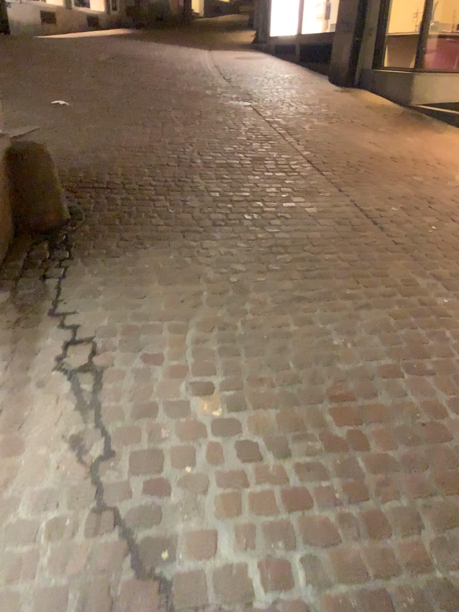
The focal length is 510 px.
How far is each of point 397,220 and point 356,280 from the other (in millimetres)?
1030

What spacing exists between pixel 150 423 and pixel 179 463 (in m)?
0.20

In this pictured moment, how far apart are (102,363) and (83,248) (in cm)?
104

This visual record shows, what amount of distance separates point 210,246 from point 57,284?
900 mm

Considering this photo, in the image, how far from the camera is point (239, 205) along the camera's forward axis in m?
3.50

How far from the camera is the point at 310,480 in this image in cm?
153

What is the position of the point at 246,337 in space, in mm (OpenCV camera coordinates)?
(76, 161, 2164)

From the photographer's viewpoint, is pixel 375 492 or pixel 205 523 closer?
pixel 205 523

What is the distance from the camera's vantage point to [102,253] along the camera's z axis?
9.04ft

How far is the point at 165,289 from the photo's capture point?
97.3 inches

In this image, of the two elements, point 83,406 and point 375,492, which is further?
point 83,406

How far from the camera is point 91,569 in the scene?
1.26 metres

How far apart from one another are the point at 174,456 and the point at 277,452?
33 centimetres

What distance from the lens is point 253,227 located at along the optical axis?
3.20 metres

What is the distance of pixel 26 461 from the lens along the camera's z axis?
1.53 m

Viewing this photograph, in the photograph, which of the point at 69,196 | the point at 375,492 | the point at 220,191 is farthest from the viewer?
the point at 220,191

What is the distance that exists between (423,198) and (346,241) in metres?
1.17

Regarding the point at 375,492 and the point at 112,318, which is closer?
the point at 375,492

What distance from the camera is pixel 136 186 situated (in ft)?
12.1

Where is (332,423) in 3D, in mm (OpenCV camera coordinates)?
(359, 428, 1750)

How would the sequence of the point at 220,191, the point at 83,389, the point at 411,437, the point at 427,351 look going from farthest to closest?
1. the point at 220,191
2. the point at 427,351
3. the point at 83,389
4. the point at 411,437

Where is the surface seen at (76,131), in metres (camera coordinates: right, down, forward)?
(-1.47, -1.63, 4.91)

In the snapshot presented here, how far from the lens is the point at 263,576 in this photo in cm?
127
